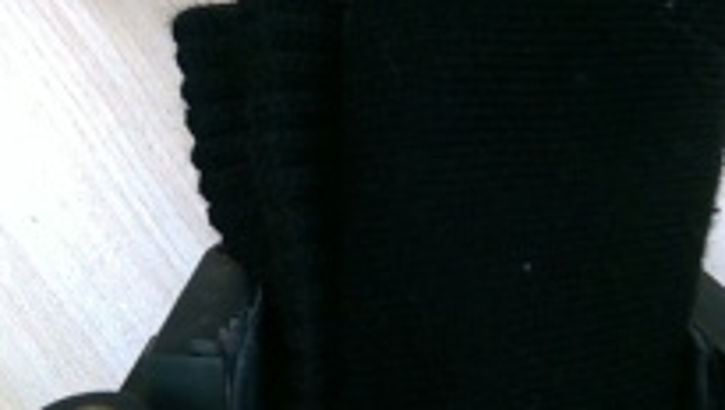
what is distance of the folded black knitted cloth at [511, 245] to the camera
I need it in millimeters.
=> 70 mm
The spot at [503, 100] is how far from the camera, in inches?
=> 2.7 in
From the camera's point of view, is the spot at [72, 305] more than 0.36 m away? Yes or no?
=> no
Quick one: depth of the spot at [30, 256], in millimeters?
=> 189 mm
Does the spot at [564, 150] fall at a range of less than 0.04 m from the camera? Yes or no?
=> no
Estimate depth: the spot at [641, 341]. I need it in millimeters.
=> 74 mm
